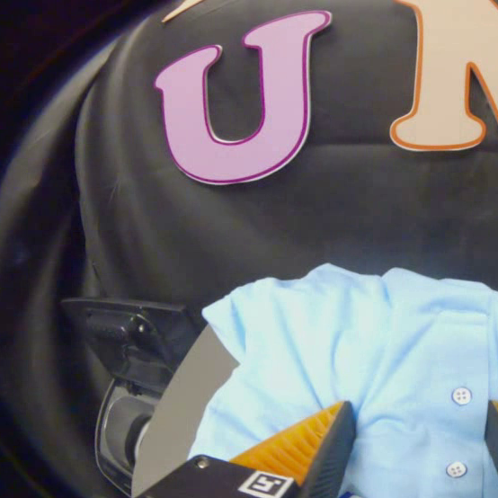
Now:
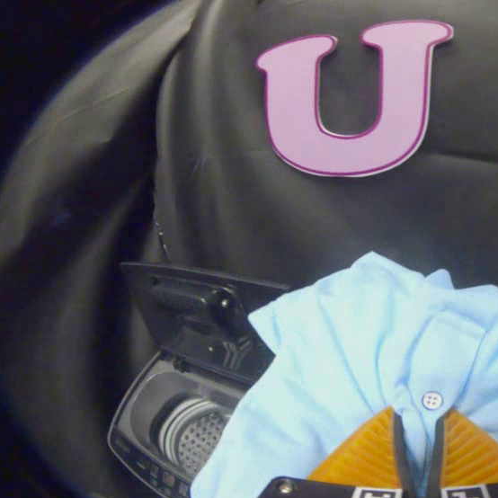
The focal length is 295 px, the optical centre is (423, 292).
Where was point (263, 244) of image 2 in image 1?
[183, 261]
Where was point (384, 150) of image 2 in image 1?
[273, 149]
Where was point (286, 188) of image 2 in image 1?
[192, 202]
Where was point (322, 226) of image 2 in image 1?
[230, 235]
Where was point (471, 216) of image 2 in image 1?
[371, 204]
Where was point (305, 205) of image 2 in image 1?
[211, 216]
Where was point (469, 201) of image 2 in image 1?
[366, 189]
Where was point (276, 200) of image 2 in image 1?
[185, 215]
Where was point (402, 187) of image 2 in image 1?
[295, 184]
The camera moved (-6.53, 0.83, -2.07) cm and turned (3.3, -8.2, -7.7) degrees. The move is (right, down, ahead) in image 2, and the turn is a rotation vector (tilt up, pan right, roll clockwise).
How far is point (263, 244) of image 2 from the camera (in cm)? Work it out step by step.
Same point in image 1: (183, 261)
Lens distortion: too large to triangulate
Estimated depth ≈ 47.6 cm
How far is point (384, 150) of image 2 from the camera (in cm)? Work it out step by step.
Same point in image 1: (273, 149)
Lens distortion: too large to triangulate
Estimated depth ≈ 35.2 cm
